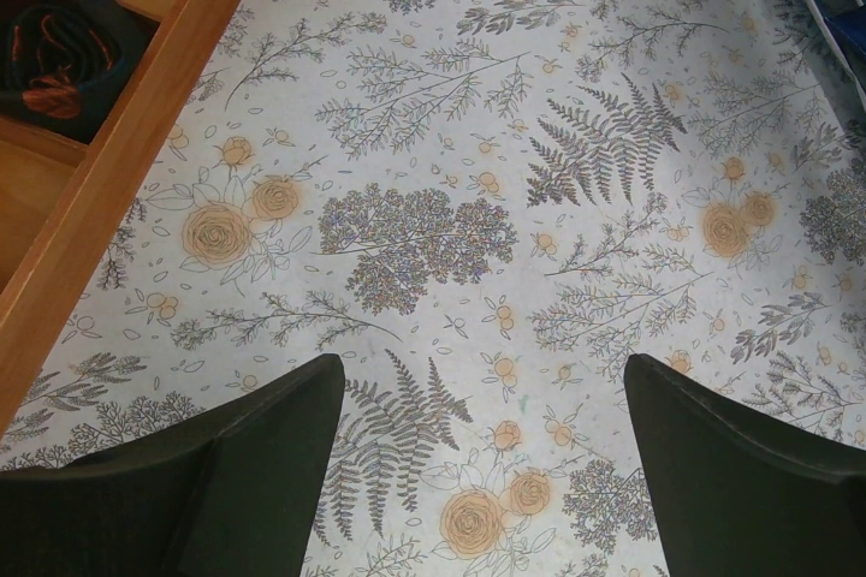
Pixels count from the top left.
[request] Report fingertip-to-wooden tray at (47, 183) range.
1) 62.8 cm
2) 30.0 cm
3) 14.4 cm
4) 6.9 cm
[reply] 2) 30.0 cm
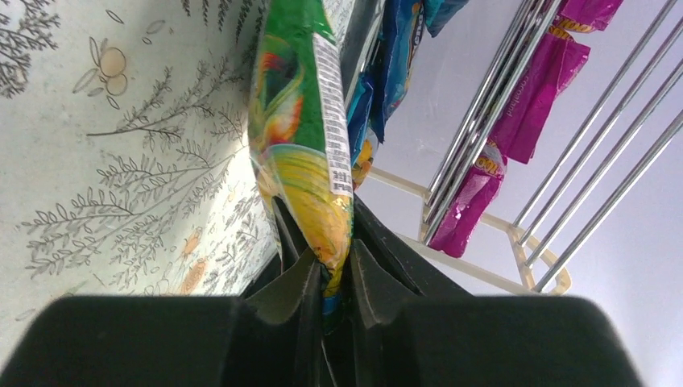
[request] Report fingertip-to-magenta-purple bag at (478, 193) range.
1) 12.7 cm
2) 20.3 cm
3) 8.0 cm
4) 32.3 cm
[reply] 4) 32.3 cm
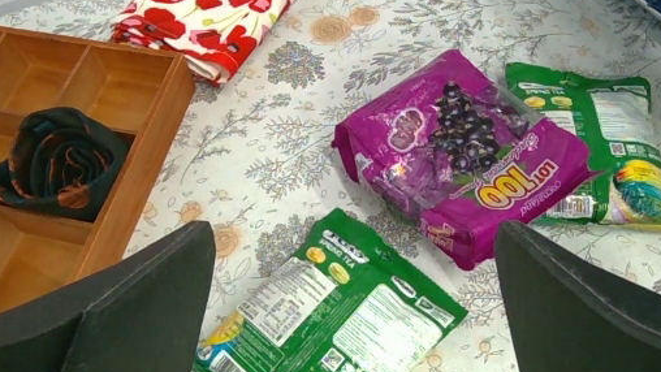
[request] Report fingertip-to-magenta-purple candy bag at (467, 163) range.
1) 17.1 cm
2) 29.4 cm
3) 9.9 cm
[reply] 2) 29.4 cm
